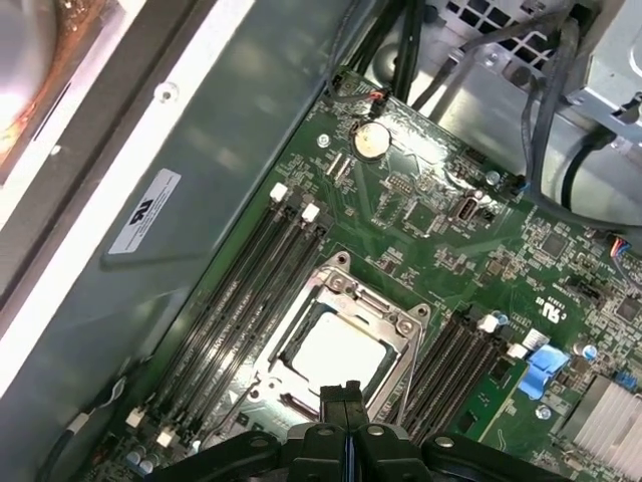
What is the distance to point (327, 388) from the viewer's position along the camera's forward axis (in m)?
0.150

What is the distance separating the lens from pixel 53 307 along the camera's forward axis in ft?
0.272

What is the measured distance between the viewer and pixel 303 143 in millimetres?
232

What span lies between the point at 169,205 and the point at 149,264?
2.9 cm

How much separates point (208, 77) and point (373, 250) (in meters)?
0.162

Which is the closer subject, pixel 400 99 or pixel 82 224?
pixel 82 224

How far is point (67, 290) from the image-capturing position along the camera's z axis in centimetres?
8.3

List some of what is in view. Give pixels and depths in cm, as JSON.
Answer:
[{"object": "cover", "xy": [373, 303], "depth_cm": 22.6}, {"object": "cpu", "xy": [337, 353], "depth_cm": 22.4}]

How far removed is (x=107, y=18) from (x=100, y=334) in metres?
0.206

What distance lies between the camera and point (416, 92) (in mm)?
247

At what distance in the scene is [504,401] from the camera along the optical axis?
200 millimetres

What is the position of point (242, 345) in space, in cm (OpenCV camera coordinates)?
(-4.4, 5.8, 23.0)

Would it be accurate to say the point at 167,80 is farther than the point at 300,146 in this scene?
No

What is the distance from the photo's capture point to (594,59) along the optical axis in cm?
14.9

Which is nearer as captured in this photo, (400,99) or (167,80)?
(167,80)

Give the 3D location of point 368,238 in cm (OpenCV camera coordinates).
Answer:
(2.9, -0.4, 23.2)

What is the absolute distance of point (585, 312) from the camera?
0.232m

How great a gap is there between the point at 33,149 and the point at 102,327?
169mm
